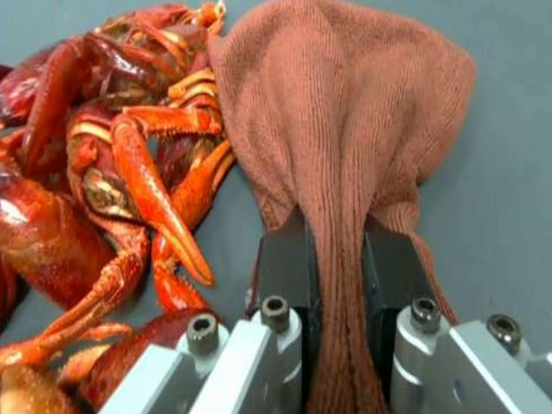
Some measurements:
The camera is separated from the towel at x=346, y=106 by 5 inches.
Measured from the camera, the surface at x=122, y=150 is 6 inches away.
The surface at x=129, y=158 sits 6 inches from the camera.
The range from the camera to the surface at x=20, y=240 is 5 inches.
In camera coordinates, the surface at x=82, y=273 has a depth of 5 inches.
Going straight from the surface at x=122, y=150 to the surface at x=335, y=37 covers 4 inches.
From the camera's viewpoint, the closer of the surface at x=399, y=293 and the surface at x=335, y=37 is the surface at x=399, y=293.
Seen from the camera, the surface at x=255, y=224 lies at a depth of 7 inches.
